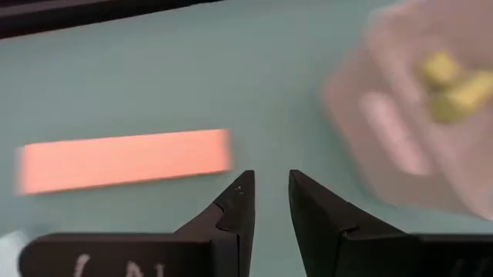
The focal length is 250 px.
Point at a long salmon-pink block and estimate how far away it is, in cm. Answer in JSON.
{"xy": [123, 160], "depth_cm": 15.5}
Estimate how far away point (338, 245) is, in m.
0.060
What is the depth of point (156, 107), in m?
0.180
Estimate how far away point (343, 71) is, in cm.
19.8
